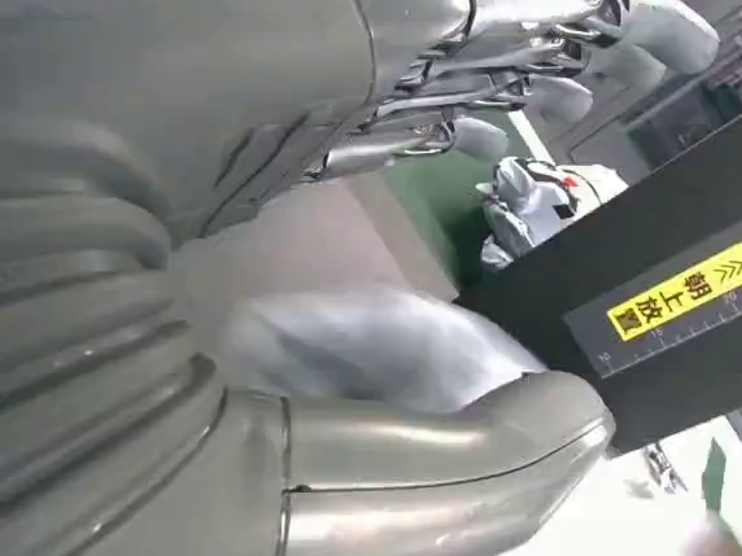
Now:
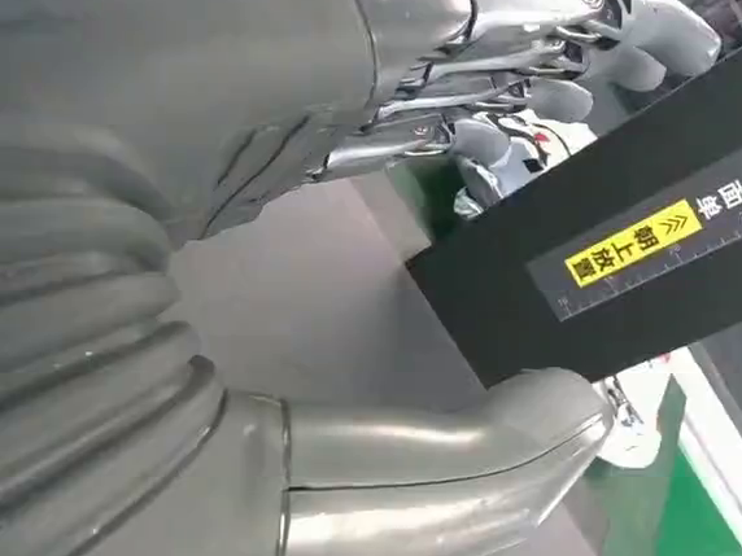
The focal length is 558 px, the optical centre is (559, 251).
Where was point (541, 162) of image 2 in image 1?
[571, 208]
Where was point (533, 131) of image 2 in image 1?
[562, 176]
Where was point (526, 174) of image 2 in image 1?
[557, 220]
